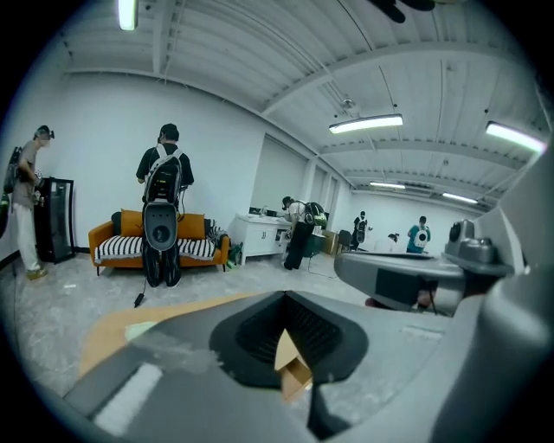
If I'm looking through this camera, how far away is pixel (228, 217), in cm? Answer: 210.7
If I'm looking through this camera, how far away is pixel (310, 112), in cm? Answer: 180.3
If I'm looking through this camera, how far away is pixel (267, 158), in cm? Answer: 247.4
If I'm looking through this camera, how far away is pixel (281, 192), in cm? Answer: 289.2
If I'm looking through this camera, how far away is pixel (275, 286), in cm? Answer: 158.6
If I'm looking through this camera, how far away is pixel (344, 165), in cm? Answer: 350.5
